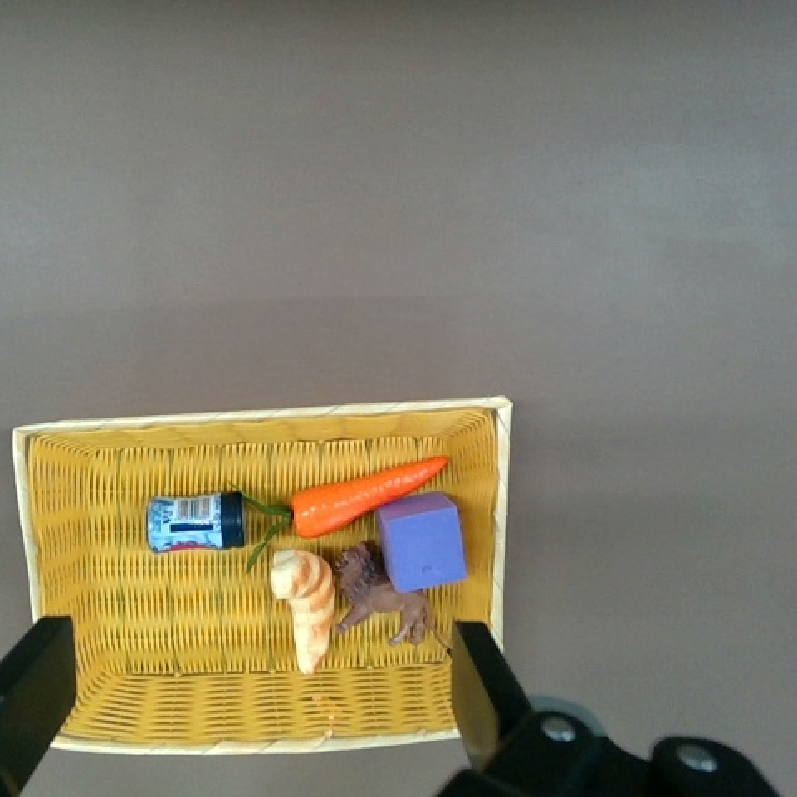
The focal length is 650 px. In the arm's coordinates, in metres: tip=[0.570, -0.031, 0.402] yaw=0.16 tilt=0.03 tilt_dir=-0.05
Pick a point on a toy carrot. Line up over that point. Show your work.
Toy carrot: at (326, 507)
Spot straight below the gripper: (282, 423)
Offset right in the picture ~ 0.035 m
Offset up in the picture ~ -0.074 m
Picture right, in the arm's axes = (cos(yaw), sin(yaw)) = (cos(0.16), sin(0.16)) = (0.987, 0.159)
Picture up, in the arm's axes = (-sin(yaw), cos(yaw)) = (-0.159, 0.987)
Move = offset right * picture right + offset up * picture up = 0.035 * (0.987, 0.159) + (-0.074) * (-0.159, 0.987) = (0.046, -0.067) m
Goal = tip + move = (0.570, -0.031) + (0.046, -0.067) = (0.616, -0.098) m
Distance to move = sqrt(0.046**2 + (-0.067)**2) = 0.081 m
Lined up before moving (within 0.02 m)? 0.081 >= 0.02, so no
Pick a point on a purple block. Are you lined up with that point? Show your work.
Purple block: at (417, 523)
Spot straight below the gripper: (282, 423)
Offset right in the picture ~ 0.106 m
Offset up in the picture ~ -0.082 m
Picture right, in the arm's axes = (cos(yaw), sin(yaw)) = (cos(0.16), sin(0.16)) = (0.987, 0.159)
Picture up, in the arm's axes = (-sin(yaw), cos(yaw)) = (-0.159, 0.987)
Move = offset right * picture right + offset up * picture up = 0.106 * (0.987, 0.159) + (-0.082) * (-0.159, 0.987) = (0.118, -0.064) m
Goal = tip + move = (0.570, -0.031) + (0.118, -0.064) = (0.688, -0.095) m
Distance to move = sqrt(0.118**2 + (-0.064)**2) = 0.134 m
Lined up (within 0.02 m)? 0.134 >= 0.02, so no
